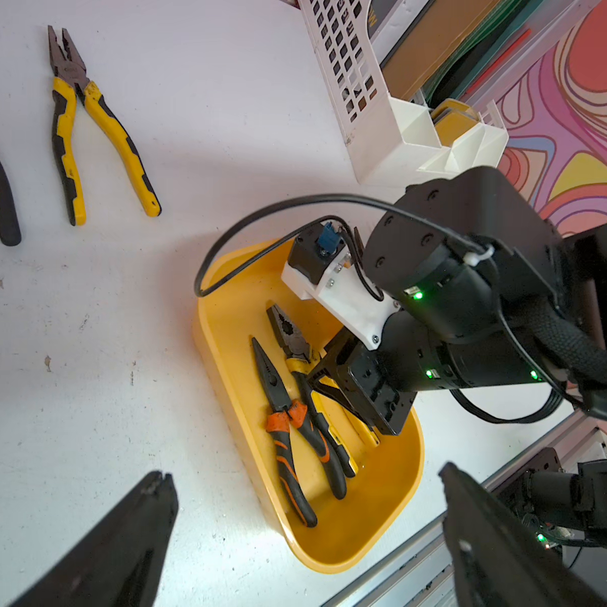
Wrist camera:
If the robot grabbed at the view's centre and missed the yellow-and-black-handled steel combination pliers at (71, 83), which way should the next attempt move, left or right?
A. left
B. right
A. left
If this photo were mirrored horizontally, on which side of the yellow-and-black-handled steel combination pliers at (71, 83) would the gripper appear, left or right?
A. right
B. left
B. left
